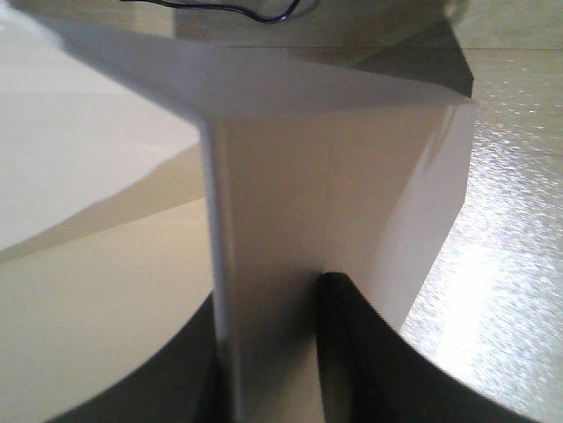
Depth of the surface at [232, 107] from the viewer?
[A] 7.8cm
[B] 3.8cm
A
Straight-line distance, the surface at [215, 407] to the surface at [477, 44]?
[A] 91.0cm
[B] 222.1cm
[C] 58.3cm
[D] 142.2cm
C
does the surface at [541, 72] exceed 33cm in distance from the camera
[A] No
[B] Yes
B
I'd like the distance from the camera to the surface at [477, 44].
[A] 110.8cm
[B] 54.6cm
B
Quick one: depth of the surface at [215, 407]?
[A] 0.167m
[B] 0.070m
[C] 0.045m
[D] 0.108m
B
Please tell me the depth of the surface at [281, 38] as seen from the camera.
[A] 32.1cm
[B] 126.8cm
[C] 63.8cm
C
